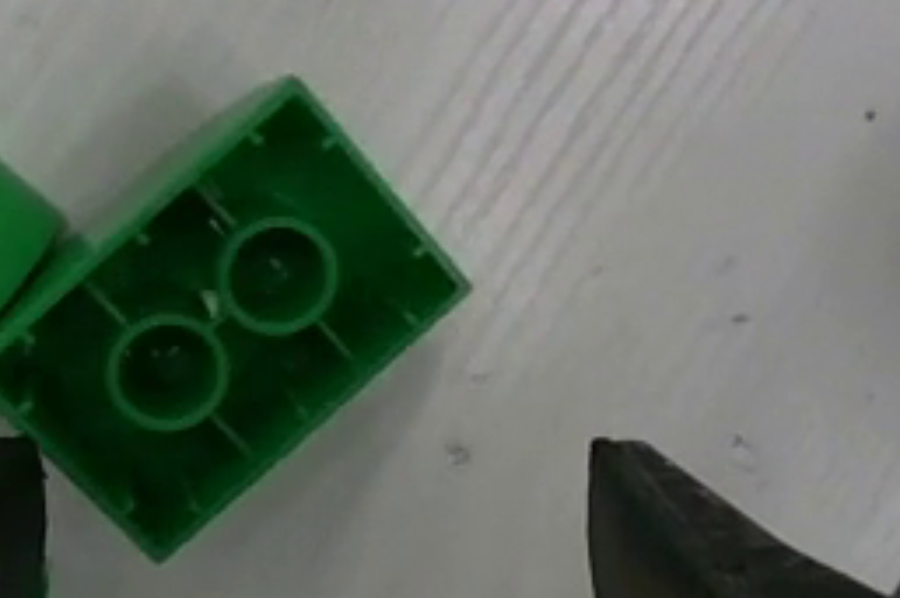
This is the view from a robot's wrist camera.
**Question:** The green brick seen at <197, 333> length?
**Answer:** 4.5 centimetres end to end.

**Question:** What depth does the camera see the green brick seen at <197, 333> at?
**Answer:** Looks like 14.7 centimetres.

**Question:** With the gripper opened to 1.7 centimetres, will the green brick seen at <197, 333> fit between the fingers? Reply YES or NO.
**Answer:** NO.

